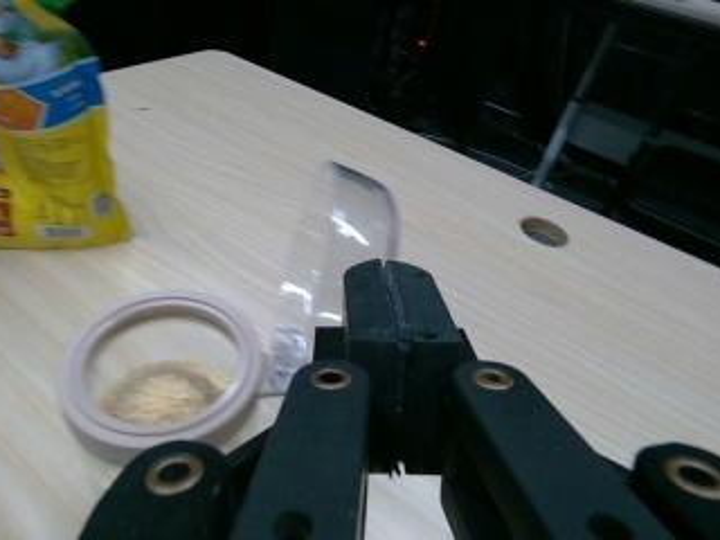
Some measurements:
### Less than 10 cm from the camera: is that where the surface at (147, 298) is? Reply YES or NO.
NO

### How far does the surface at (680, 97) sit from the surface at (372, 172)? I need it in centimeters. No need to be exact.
Approx. 84 cm

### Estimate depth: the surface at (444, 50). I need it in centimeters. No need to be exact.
Approx. 198 cm

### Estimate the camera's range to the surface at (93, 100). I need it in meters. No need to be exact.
Approx. 0.29 m

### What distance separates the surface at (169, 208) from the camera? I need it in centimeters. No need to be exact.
Approx. 42 cm

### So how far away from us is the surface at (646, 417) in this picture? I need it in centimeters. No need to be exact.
Approx. 34 cm

